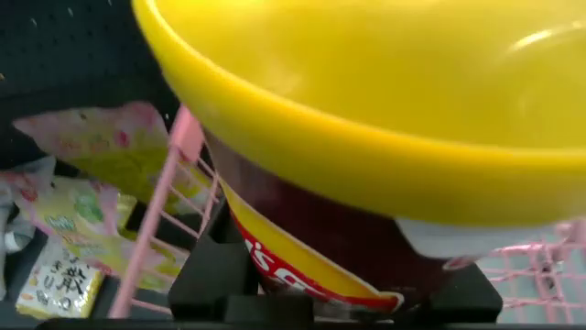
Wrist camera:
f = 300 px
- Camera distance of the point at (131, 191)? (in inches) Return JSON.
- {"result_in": 15.0}
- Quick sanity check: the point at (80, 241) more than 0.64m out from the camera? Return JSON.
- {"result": false}
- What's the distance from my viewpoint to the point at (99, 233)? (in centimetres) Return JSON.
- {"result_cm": 27.8}
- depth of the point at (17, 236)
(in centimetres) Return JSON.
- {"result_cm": 49.3}
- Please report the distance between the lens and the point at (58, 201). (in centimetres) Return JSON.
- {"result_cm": 29.3}
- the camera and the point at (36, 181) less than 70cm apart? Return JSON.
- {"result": true}
